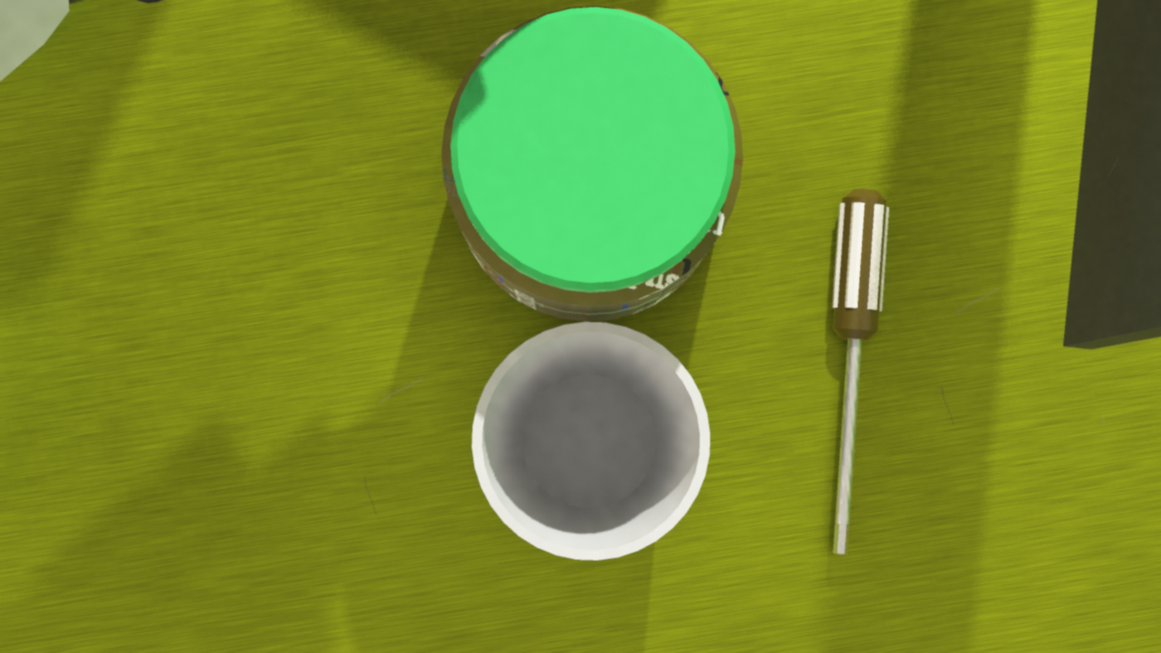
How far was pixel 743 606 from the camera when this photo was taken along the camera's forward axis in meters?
0.84

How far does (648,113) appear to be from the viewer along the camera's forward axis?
72.8 centimetres

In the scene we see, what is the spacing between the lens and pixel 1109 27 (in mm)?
686

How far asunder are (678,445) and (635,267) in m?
0.09

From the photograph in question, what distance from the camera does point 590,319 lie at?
826 mm

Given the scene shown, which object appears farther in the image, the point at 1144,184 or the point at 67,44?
the point at 67,44

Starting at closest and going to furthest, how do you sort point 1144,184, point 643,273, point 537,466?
point 1144,184, point 643,273, point 537,466

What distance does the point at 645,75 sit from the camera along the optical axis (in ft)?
2.39

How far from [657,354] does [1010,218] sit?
0.505 ft

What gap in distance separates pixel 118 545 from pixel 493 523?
125mm

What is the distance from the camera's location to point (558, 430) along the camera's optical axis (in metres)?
0.84

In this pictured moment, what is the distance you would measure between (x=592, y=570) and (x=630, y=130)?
17.8cm

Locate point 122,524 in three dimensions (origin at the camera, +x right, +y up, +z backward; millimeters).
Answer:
(-153, -66, -840)

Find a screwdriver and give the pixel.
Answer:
(856,319)

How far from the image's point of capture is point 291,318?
843mm

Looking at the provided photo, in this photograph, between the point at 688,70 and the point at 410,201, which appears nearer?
the point at 688,70

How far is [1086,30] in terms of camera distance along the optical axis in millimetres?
849

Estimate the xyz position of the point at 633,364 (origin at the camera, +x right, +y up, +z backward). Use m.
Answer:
(0.017, -0.012, -0.797)
